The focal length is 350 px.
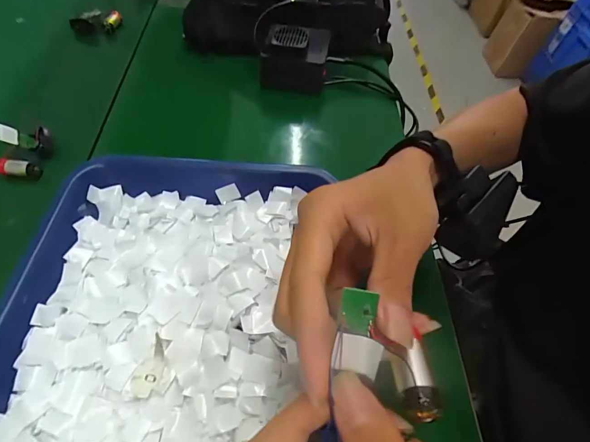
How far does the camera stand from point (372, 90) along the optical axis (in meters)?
0.440

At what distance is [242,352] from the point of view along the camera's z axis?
254 mm

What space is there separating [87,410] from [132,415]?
1.25 inches

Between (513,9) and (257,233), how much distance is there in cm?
205.7

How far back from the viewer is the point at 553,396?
0.266m

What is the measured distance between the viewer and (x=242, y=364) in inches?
9.79

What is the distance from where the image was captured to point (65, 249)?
28.5 centimetres

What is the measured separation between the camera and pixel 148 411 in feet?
0.759

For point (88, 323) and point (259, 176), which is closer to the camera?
point (88, 323)

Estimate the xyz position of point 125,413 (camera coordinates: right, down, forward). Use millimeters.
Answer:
(-109, 124, 228)

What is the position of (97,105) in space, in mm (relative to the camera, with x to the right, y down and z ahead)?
(-322, -189, 553)

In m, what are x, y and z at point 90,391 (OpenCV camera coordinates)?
(-0.138, 0.115, 0.237)

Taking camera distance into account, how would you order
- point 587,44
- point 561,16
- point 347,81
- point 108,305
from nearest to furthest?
point 108,305 < point 347,81 < point 587,44 < point 561,16

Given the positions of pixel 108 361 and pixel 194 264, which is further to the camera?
pixel 194 264

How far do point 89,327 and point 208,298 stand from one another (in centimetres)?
8.9

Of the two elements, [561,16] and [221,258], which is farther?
[561,16]

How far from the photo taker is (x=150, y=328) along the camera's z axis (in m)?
0.256

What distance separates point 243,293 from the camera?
0.271 metres

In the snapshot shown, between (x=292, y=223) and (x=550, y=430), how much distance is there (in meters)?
0.237

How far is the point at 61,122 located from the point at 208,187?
401mm

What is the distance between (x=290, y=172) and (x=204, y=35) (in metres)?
0.283

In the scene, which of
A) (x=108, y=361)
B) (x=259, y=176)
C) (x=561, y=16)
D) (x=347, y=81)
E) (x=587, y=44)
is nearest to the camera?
(x=108, y=361)

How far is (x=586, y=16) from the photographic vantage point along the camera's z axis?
1.410 m
